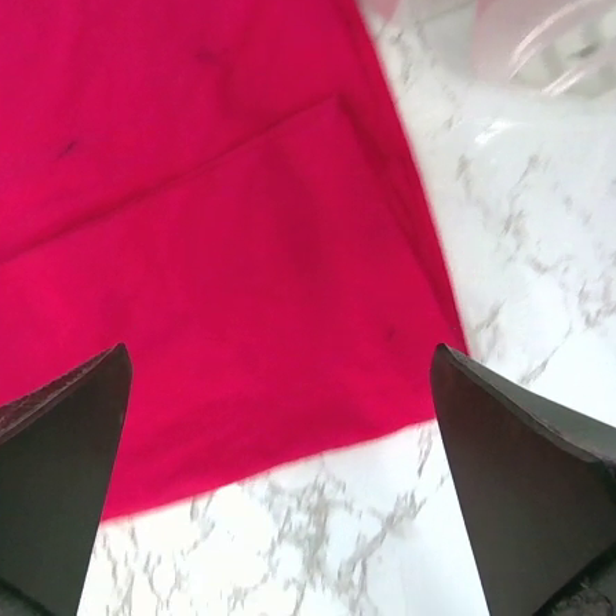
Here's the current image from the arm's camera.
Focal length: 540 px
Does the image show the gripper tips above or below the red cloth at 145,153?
Below
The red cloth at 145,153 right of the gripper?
No
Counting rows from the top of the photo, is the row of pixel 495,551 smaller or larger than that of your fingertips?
Larger
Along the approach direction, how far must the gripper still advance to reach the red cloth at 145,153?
137 mm
